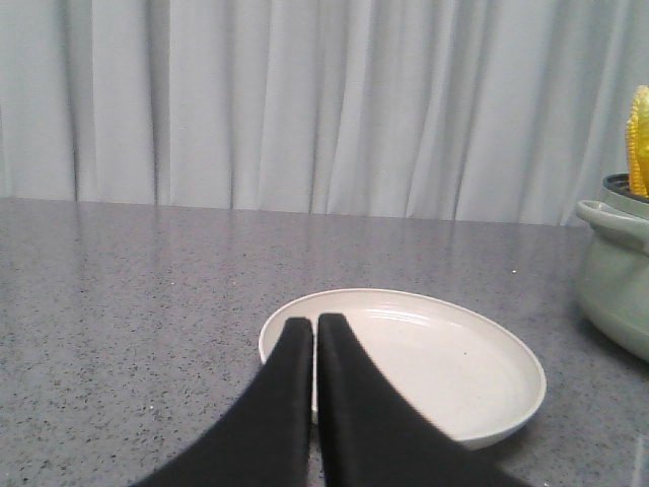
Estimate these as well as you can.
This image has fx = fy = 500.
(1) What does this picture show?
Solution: A shallow cream dish sits on a speckled grey surface in front of a pale curtain, with a dark gripper jaw in the foreground and part of a pale green pot holding something yellow at the right edge.
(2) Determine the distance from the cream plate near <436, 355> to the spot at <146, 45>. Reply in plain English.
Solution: The direct distance between the cream plate near <436, 355> and the spot at <146, 45> works out to 60.8 cm.
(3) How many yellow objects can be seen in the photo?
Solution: Just one
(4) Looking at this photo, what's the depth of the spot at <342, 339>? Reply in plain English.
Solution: The camera is separated from the spot at <342, 339> by 10.2 cm.
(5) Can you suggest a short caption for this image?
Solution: Cream dish and green pot on a speckled grey surface
